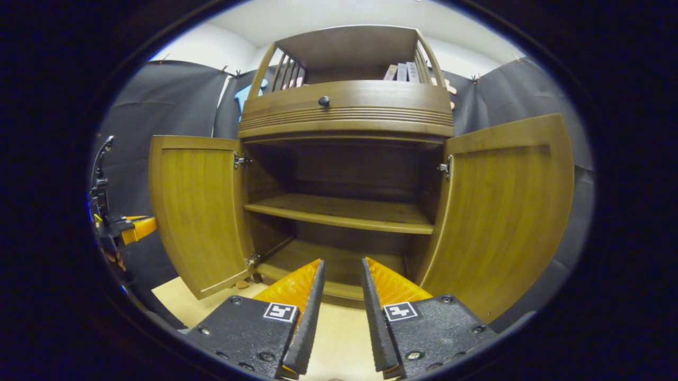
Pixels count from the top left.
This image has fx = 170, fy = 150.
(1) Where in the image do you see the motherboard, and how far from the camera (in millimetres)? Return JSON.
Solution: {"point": null, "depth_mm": null}
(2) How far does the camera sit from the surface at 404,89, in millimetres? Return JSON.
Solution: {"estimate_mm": 303}
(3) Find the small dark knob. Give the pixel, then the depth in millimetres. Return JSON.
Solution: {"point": [324, 100], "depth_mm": 328}
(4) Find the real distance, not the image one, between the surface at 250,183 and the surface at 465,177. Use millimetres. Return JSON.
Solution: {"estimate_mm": 575}
